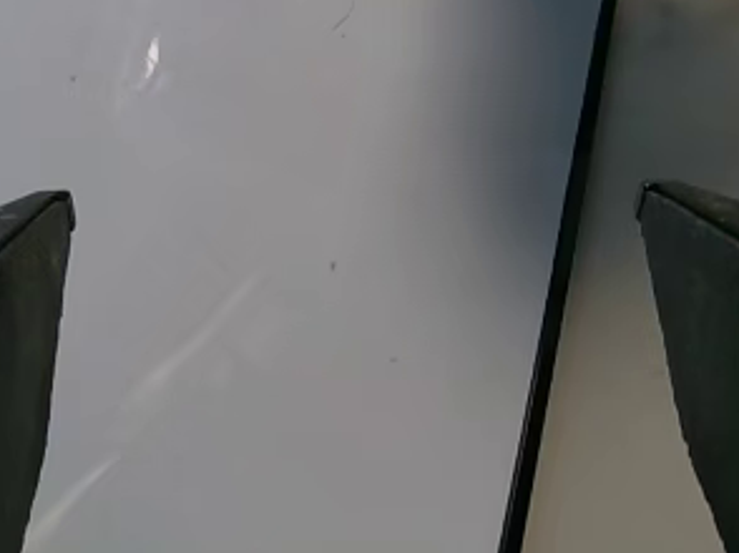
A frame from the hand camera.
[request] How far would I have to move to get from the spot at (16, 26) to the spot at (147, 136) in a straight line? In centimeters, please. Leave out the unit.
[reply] 2.9
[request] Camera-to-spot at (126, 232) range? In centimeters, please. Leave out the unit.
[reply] 16.4
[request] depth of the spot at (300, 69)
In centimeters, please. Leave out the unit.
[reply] 19.9
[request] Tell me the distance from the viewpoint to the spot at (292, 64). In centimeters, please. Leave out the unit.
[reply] 19.9
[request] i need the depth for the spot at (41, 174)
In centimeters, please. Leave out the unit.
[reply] 15.7
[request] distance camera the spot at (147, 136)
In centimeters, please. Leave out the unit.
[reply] 17.2
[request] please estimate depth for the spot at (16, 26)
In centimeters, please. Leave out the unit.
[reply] 16.1
